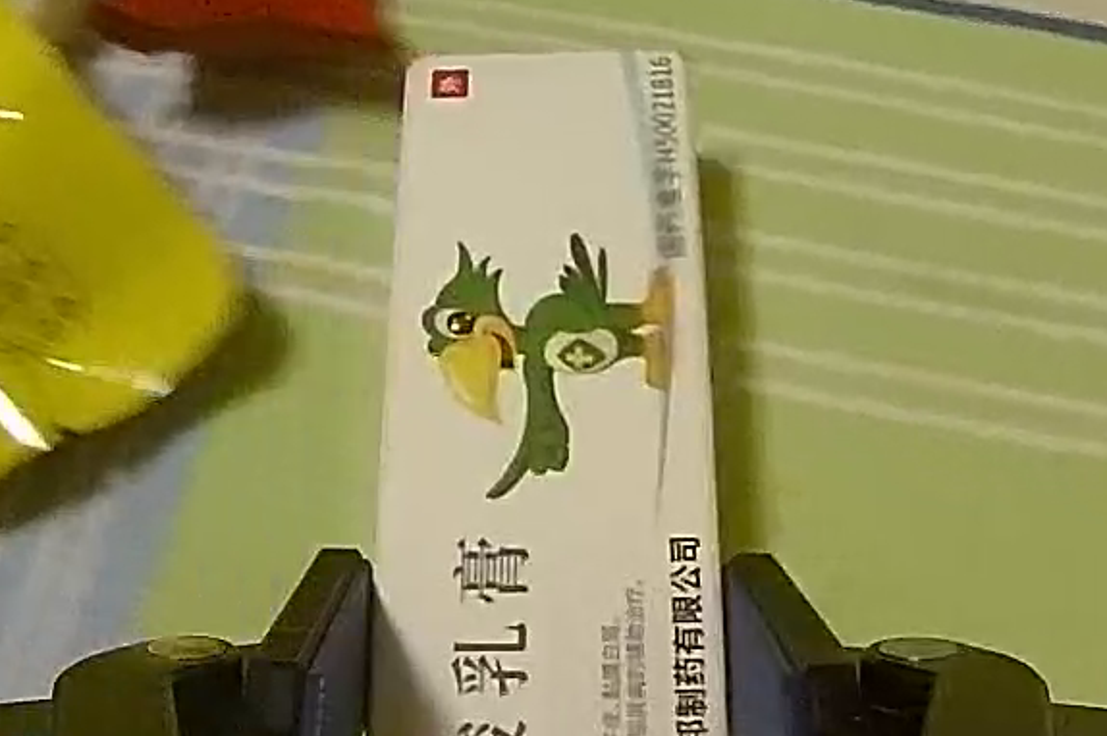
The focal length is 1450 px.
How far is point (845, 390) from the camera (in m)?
0.200
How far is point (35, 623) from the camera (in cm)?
18.7
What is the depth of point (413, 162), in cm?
16.4
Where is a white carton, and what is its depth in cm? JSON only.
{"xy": [552, 696], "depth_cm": 13.3}
